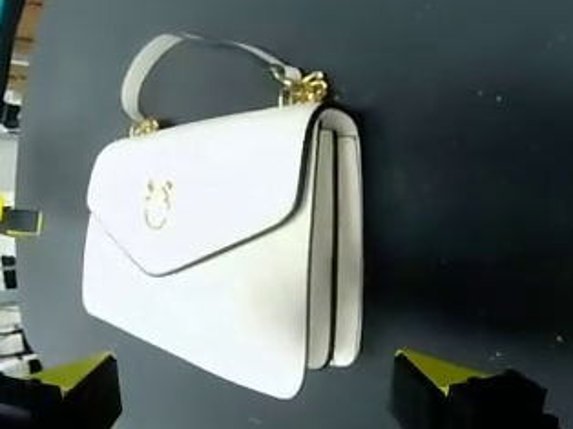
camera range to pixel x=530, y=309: 0.144 m
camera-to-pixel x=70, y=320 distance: 0.437 m
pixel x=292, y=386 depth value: 0.155 m
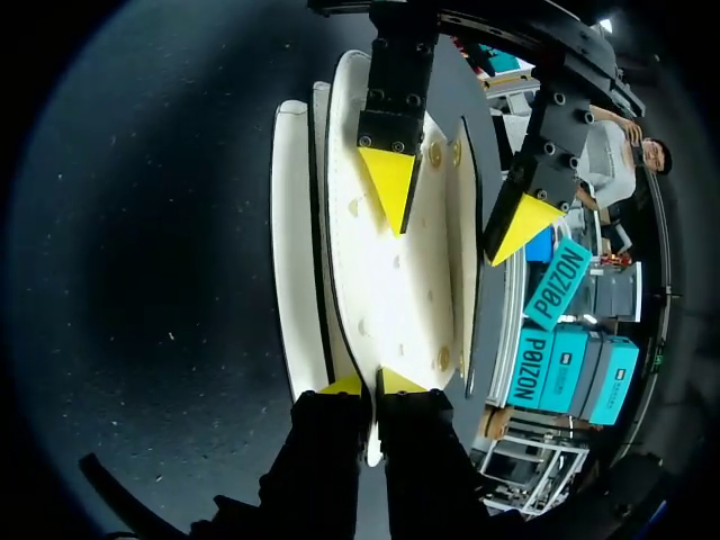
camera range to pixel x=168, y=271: 0.072 m
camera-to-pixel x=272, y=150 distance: 0.104 m
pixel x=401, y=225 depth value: 0.108 m
